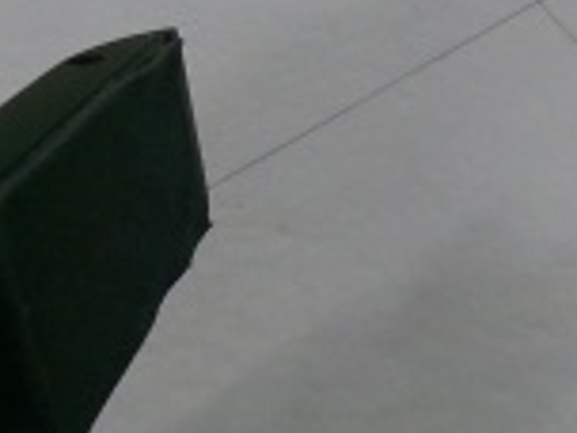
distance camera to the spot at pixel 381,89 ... 15.4 centimetres.
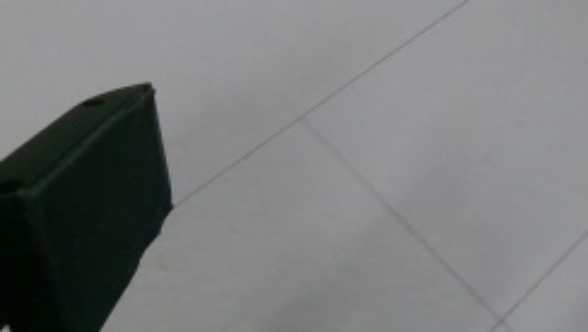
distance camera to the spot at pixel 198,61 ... 20.3 centimetres.
